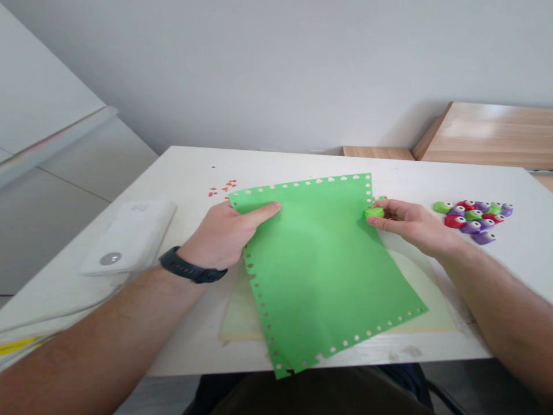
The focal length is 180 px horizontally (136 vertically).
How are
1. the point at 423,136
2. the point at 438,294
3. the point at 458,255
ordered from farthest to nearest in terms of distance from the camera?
the point at 423,136, the point at 438,294, the point at 458,255

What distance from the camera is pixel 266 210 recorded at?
0.835 ft

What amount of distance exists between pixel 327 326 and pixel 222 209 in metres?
0.236

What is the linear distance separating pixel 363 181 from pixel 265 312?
269 millimetres

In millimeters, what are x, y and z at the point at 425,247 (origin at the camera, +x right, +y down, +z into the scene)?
(190, 71, 190)

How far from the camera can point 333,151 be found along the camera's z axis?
3.107ft

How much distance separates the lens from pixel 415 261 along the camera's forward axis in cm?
24.7

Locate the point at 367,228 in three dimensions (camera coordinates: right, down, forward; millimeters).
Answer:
(152, 48, 277)

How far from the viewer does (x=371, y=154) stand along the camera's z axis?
0.880m

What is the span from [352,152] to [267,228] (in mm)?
867

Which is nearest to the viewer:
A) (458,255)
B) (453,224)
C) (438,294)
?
(458,255)

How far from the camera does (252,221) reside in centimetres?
23.7

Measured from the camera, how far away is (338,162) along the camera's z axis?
442mm

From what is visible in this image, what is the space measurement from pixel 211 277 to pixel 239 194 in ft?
0.427

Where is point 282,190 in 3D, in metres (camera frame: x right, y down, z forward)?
(0.011, -0.033, 0.269)

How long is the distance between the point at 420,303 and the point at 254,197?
12.25 inches

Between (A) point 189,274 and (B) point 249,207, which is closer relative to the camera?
(A) point 189,274

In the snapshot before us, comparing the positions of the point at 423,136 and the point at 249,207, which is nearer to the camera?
the point at 249,207

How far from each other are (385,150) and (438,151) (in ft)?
1.702

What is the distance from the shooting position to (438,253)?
18.4 centimetres

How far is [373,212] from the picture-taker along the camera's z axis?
0.260 metres

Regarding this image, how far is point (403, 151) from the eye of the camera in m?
0.866
